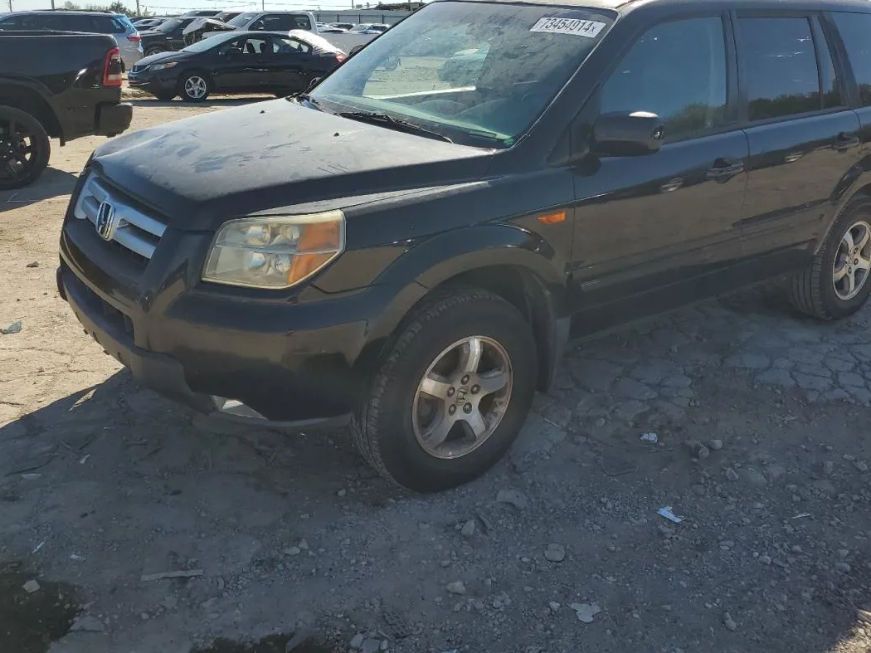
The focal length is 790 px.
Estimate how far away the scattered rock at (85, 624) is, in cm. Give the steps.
Edge pixels: (71, 626), (105, 626)
Physical span ≈ 10.1 cm
Apparent span = 105 − 71 = 34 px
Distance = focal length × physical span / apparent span = 790 × 10.1 / 34 = 234.7 cm
